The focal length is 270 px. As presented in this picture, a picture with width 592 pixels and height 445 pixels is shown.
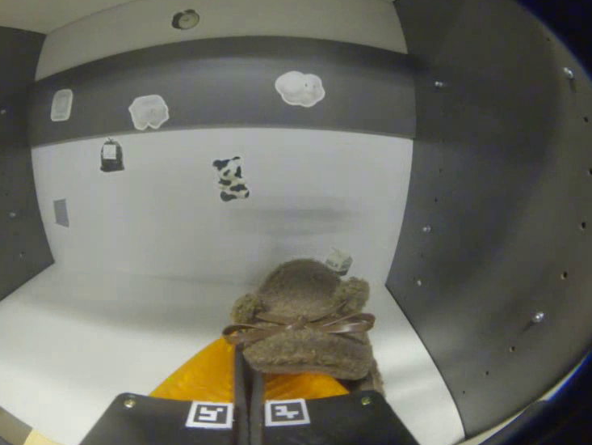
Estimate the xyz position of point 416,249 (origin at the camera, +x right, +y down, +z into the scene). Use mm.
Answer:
(133, 33, 262)

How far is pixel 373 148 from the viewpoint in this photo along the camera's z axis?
0.260m

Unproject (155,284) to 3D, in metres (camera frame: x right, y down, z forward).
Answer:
(-0.172, 0.089, 0.280)

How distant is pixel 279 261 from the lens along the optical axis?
299 millimetres

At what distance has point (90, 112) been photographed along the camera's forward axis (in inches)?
8.02

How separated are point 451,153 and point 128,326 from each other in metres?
0.361

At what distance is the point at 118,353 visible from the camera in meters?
0.165

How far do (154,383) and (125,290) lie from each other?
157mm

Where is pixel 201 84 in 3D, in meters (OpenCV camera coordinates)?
(-0.089, -0.160, 0.216)

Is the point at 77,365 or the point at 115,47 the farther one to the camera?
the point at 115,47

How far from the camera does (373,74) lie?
9.02 inches

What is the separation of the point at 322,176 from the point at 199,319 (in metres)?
0.212

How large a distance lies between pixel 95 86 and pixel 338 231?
34.7 cm

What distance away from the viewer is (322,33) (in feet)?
0.681

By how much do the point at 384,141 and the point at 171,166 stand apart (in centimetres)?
22.9

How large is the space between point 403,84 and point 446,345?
295mm

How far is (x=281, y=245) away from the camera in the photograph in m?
0.291

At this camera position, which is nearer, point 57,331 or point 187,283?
point 57,331

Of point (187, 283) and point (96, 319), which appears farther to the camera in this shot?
point (187, 283)

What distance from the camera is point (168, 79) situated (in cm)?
20.8

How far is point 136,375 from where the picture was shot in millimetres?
150
